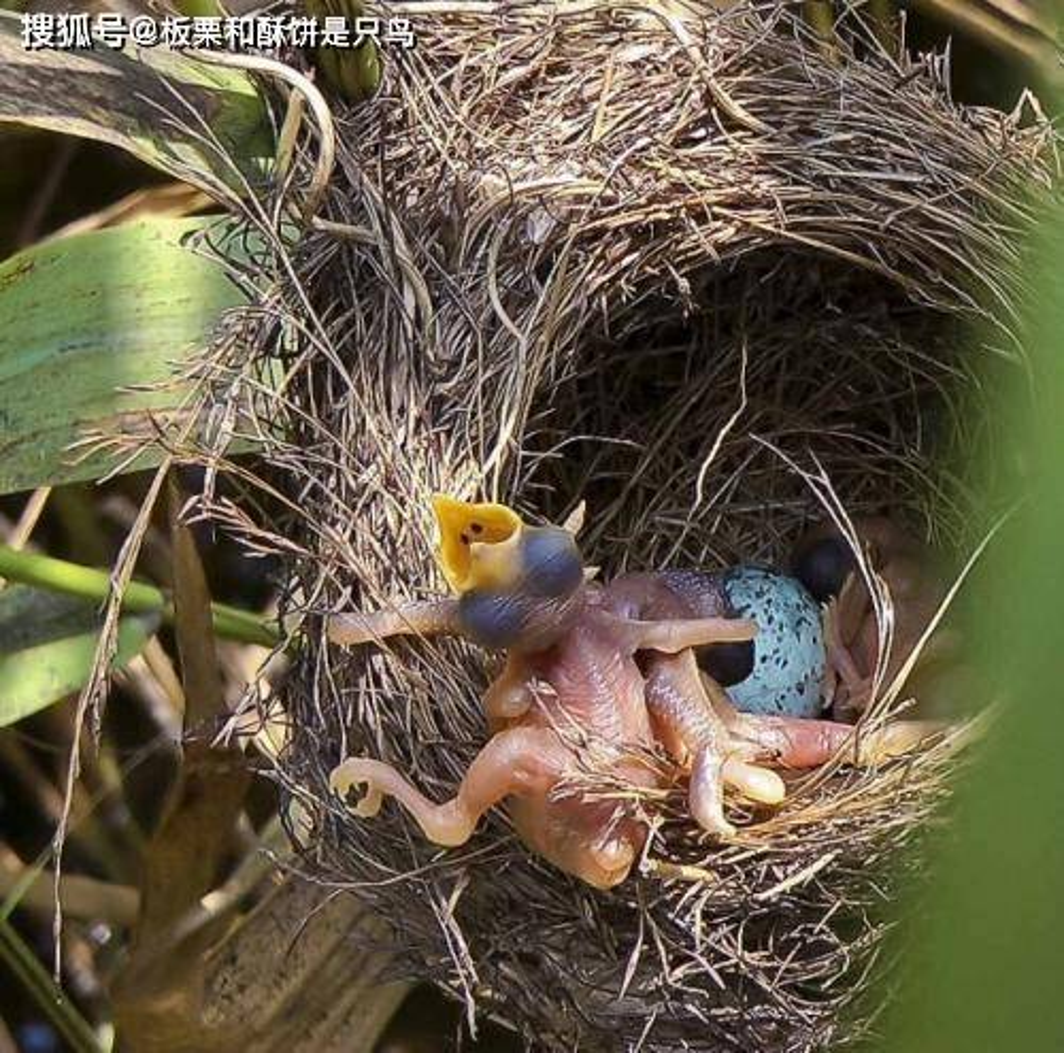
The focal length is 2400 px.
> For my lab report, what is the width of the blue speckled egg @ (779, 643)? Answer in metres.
Probably around 0.010 m.
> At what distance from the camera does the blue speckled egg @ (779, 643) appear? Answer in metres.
0.223 m, roughly.
